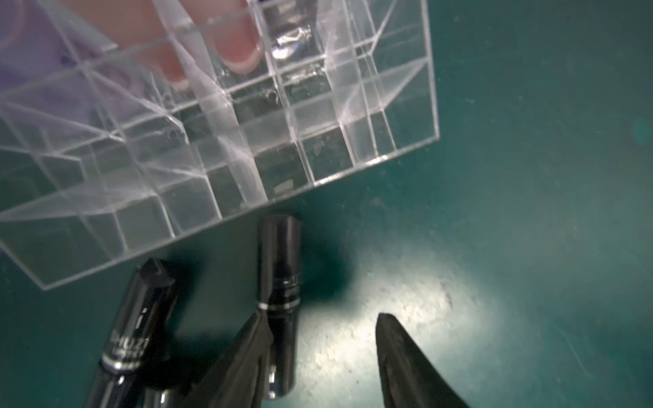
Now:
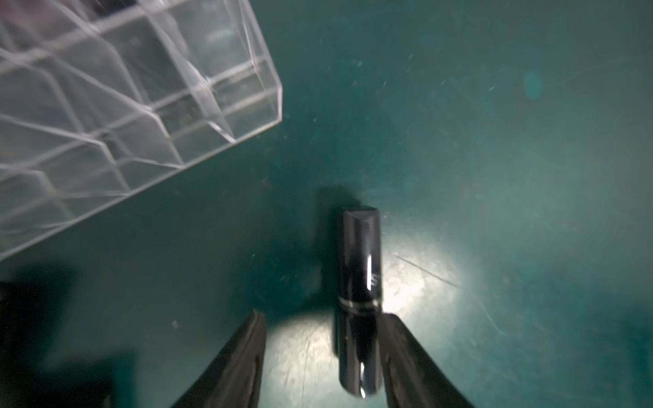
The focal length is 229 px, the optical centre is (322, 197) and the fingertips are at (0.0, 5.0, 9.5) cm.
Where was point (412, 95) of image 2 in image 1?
[519, 133]
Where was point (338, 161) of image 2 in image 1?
[444, 188]
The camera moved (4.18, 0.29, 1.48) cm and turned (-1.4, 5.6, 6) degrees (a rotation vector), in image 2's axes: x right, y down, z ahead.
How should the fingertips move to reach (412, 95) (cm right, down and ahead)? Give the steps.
Match in image 1: (519, 133)
Lens distortion: small
Without the rotation = (519, 133) rotated by (1.4, -5.6, -6) degrees = (477, 114)
Shift in x = 477 - 412 = 65 px
Pixels from centre = 477 - 322 = 155 px
Depth = (focal length * move right - pixels from centre * move ahead) / shift = (229 * 4.18 - 155 * 1.48) / 65 = (957.22 - 229.4) / 65 = 727.82 / 65 = 11.2 cm
Right of the camera: about 4.4 cm
Down from the camera: about -4.7 cm
Offset = (right, down, depth) - fingertips = (4.4, -4.7, 11.2) - (0.0, 5.0, 9.5) = (4.4, -9.7, 1.7) cm
Between the fingers? no
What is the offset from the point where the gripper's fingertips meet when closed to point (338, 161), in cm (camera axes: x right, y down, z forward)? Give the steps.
Match in image 1: (444, 188)
Lens distortion: small
Without the rotation = (444, 188) rotated by (1.4, -5.6, -6) degrees = (415, 172)
Shift in x = 415 - 338 = 77 px
Pixels from centre = 415 - 322 = 93 px
Depth = (focal length * move right - pixels from centre * move ahead) / shift = (229 * 4.18 - 93 * 1.48) / 77 = (957.22 - 137.64) / 77 = 819.58 / 77 = 10.6 cm
Right of the camera = (x - centre x) * depth / focal length = (338 - 322) * 10.6 / 229 = 0.7 cm
Down from the camera = (y - centre y) * depth / focal length = (161 - 197) * 10.6 / 229 = -1.7 cm
Offset = (right, down, depth) - fingertips = (0.7, -1.7, 10.6) - (0.0, 5.0, 9.5) = (0.7, -6.7, 1.1) cm
Between the fingers? no
